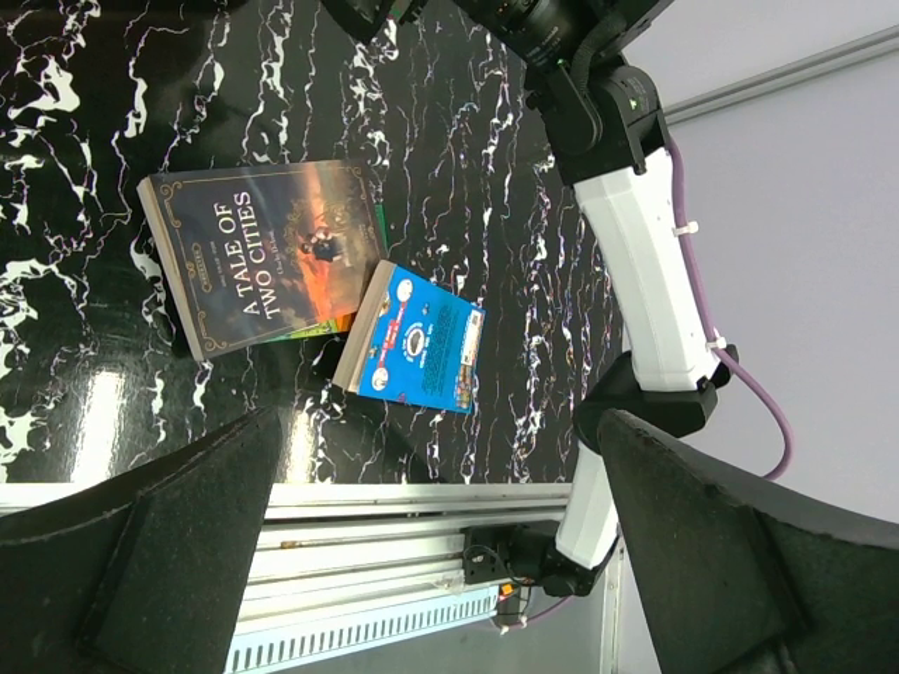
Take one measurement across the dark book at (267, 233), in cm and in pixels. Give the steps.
True size: about 14.5 cm
Opposite edges: (249, 168), (295, 331)
Size in pixels = sqrt((295 - 249)^2 + (331 - 168)^2) = 169 px
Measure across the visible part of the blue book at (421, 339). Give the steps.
True size: about 13.1 cm
Opposite edges: (399, 401), (440, 288)
Size in pixels = sqrt((440 - 399)^2 + (401 - 288)^2) = 120 px
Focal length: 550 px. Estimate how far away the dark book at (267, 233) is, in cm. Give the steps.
Depth = focal length * true size / size in pixels = 550 * 14.5 / 169 = 47.2 cm
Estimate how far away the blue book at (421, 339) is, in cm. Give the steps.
Depth = focal length * true size / size in pixels = 550 * 13.1 / 120 = 60.0 cm
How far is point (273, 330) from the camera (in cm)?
47.7
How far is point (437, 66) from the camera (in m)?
0.694
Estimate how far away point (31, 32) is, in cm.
40.0
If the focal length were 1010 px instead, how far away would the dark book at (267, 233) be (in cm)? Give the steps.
Depth = focal length * true size / size in pixels = 1010 * 14.5 / 169 = 86.7 cm
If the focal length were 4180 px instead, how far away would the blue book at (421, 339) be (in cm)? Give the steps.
Depth = focal length * true size / size in pixels = 4180 * 13.1 / 120 = 456.3 cm
